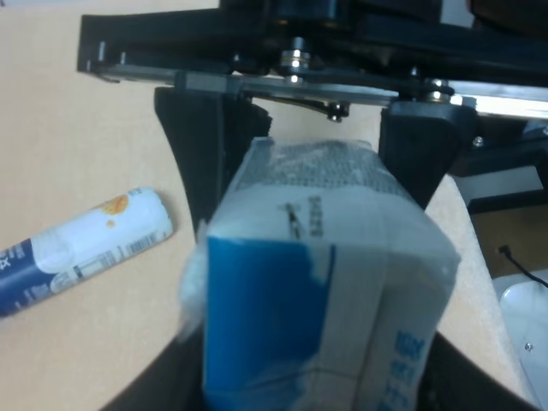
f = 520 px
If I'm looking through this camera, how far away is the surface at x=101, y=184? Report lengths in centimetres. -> Approximately 48.2 cm.
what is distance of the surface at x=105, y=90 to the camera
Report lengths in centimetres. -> Approximately 55.2 cm.
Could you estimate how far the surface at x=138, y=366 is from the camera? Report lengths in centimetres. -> Approximately 38.8 cm.
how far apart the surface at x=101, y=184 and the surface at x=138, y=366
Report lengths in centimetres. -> Approximately 17.7 cm.
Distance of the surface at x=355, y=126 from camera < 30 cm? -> No.
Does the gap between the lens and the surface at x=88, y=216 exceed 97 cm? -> No.
